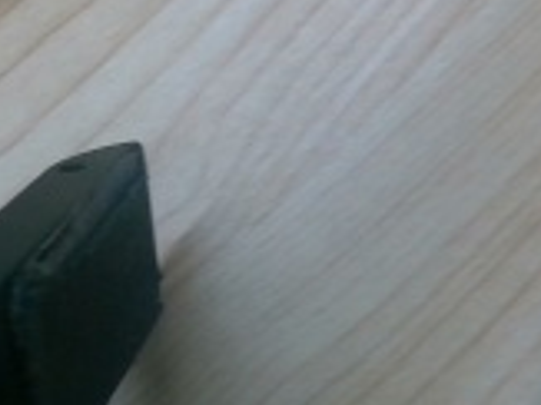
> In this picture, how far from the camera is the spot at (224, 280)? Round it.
About 4 inches.
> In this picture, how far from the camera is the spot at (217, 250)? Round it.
About 4 inches.
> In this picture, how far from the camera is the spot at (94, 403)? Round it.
About 3 inches.
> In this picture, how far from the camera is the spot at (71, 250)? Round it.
About 3 inches.
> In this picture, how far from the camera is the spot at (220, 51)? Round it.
About 5 inches.
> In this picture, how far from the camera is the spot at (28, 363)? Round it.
About 3 inches.
